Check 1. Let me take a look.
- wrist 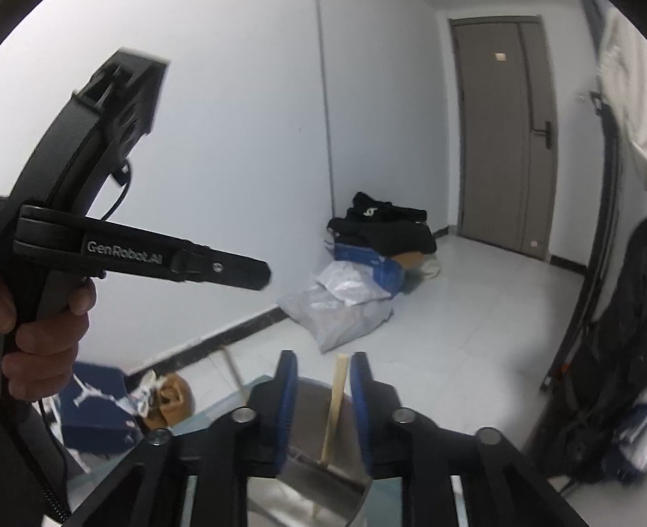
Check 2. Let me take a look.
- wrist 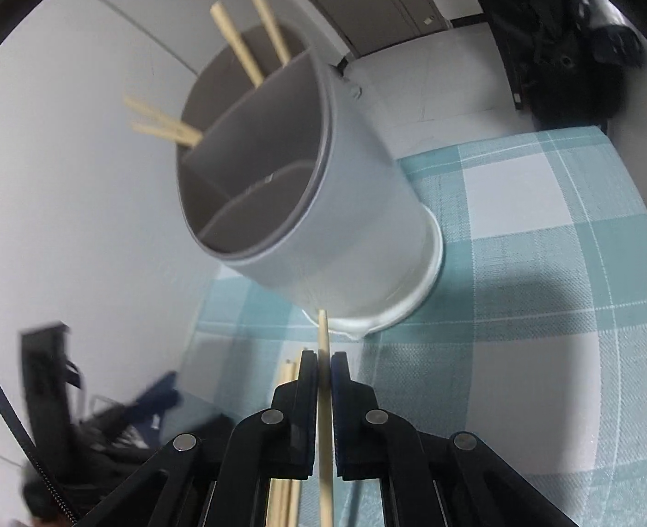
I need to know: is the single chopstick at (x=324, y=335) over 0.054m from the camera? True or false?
true
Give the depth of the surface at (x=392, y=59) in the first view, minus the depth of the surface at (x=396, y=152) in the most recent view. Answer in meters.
0.44
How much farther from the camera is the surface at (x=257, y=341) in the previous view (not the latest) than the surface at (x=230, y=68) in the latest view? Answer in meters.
1.02
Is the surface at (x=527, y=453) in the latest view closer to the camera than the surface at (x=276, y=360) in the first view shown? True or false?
true
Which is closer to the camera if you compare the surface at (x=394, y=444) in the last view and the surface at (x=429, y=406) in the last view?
surface at (x=394, y=444) in the last view
